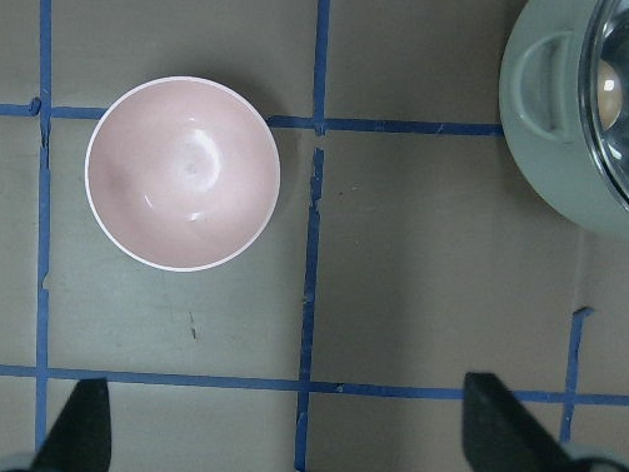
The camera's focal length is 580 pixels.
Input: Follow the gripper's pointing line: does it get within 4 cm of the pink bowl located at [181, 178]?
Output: no
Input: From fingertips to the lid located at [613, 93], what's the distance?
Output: about 39.6 cm
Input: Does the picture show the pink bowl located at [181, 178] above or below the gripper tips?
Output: above
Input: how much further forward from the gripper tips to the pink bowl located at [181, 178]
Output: about 34.7 cm
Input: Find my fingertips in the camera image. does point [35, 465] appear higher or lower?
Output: lower
